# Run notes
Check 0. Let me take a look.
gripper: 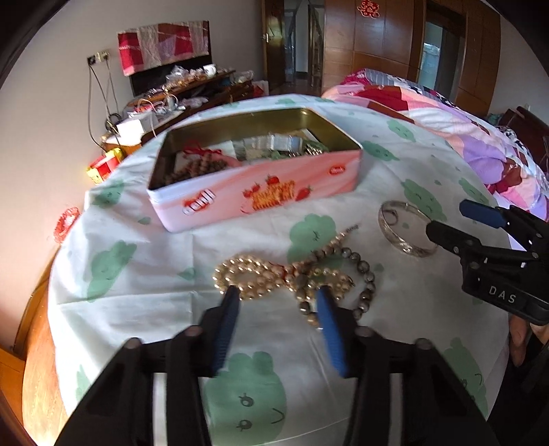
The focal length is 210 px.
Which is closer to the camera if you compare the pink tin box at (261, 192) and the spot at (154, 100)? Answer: pink tin box at (261, 192)
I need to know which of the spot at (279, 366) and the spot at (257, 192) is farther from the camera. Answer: spot at (257, 192)
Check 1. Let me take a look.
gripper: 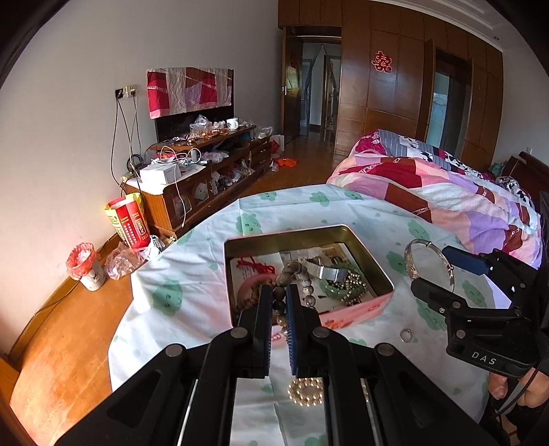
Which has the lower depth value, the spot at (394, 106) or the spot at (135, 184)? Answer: spot at (135, 184)
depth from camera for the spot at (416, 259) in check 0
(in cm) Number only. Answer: 14.8
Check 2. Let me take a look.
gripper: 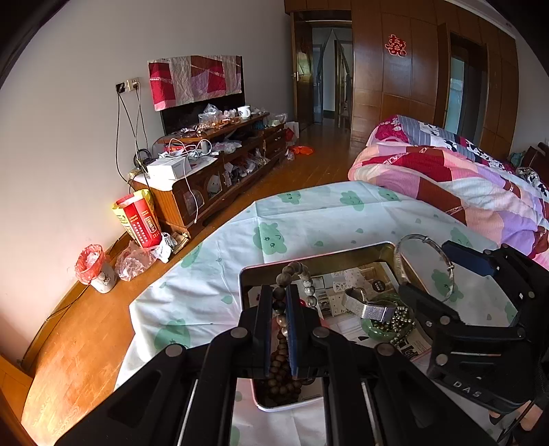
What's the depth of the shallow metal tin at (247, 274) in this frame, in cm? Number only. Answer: 22.9
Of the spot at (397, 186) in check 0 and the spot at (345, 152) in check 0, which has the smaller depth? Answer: spot at (345, 152) in check 0
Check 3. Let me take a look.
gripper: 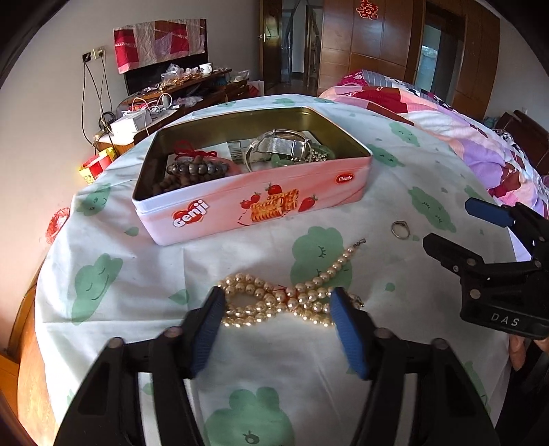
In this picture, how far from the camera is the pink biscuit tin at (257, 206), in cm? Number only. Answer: 15.4
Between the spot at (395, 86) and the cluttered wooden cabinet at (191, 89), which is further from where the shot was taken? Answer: cluttered wooden cabinet at (191, 89)
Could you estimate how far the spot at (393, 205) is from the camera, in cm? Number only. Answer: 18.6
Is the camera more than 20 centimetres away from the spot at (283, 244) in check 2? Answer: Yes
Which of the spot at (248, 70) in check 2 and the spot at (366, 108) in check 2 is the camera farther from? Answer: spot at (366, 108) in check 2
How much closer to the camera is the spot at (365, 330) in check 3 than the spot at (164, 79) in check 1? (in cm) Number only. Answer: 85.9
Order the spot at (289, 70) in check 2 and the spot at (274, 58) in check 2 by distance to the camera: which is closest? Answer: spot at (274, 58) in check 2
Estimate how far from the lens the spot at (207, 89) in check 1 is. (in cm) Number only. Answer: 131.9
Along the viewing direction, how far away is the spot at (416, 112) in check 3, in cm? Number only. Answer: 55.7
